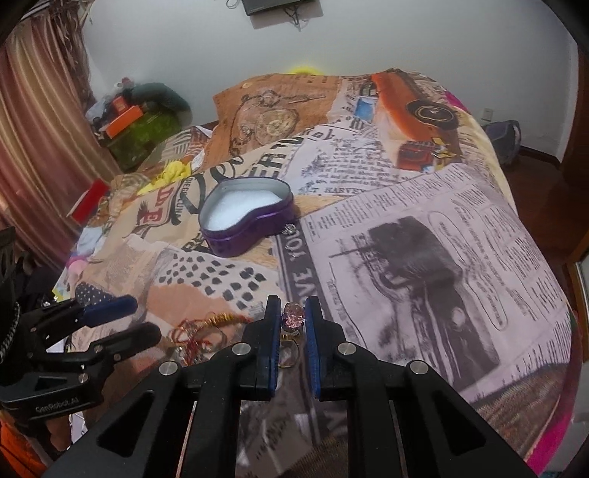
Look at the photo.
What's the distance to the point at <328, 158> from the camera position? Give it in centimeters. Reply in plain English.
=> Roughly 31.8cm.
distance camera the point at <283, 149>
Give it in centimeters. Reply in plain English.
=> The point at <283, 149> sits about 34.2cm away.
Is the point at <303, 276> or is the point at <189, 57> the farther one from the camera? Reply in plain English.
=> The point at <189, 57> is the more distant one.
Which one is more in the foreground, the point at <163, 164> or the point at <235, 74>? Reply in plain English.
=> The point at <163, 164>, by the look of it.
